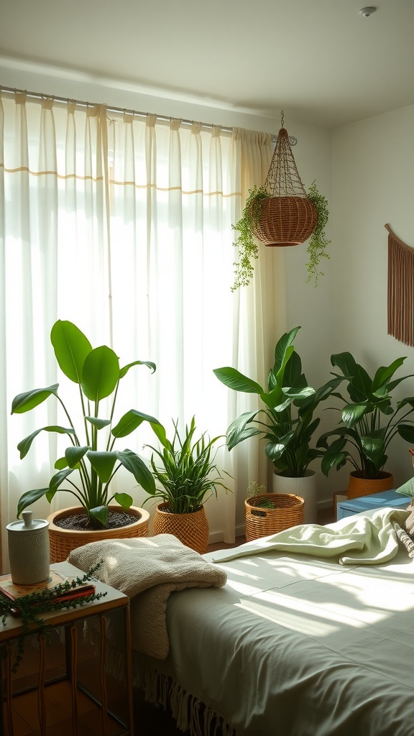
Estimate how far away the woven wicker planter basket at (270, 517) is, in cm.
414.5
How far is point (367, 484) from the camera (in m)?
4.445
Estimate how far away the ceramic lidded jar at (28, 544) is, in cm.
217.0
